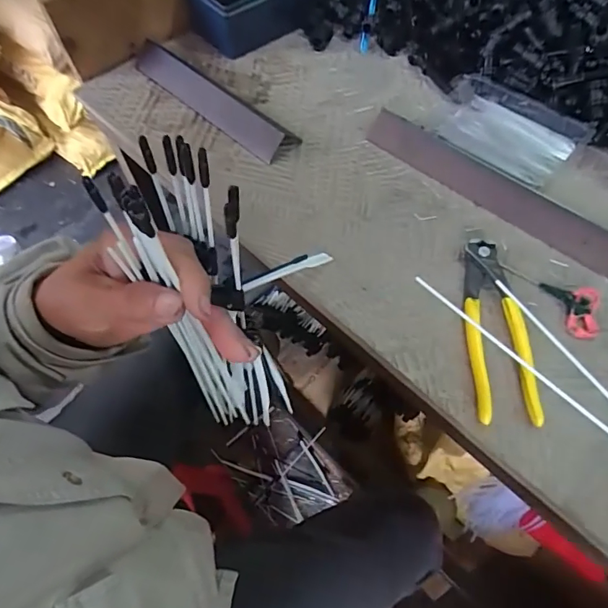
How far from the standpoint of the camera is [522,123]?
50.9 cm

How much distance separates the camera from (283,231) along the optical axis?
45.2 cm

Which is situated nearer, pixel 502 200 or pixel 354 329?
pixel 354 329

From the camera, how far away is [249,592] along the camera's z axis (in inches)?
20.48

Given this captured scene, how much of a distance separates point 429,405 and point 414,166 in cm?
25.9

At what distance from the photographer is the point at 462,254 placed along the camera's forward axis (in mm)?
433

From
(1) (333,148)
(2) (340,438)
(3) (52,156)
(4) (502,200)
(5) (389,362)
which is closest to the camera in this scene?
(5) (389,362)

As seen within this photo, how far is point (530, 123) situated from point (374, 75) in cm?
20.1

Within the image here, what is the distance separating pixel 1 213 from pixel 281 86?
5.066 ft

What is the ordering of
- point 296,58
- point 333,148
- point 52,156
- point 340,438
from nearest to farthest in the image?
point 333,148 → point 296,58 → point 340,438 → point 52,156

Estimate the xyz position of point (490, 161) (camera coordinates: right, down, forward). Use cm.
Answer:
(19.1, -14.6, 47.5)

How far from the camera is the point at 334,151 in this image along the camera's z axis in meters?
0.509

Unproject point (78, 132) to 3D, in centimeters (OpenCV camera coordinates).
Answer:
(-80.2, -61.1, 165.0)

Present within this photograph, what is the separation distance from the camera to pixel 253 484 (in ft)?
3.545

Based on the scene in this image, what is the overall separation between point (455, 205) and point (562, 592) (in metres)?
0.909

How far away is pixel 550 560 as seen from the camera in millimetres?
966

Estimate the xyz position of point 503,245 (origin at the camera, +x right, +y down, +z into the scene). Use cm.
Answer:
(18.6, -5.5, 43.3)

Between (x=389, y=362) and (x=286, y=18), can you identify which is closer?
(x=389, y=362)

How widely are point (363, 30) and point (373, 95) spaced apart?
0.114m

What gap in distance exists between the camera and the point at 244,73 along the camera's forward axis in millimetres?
592

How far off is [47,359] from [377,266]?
0.277m

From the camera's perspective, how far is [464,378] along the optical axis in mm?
365

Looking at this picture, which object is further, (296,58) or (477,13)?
(296,58)
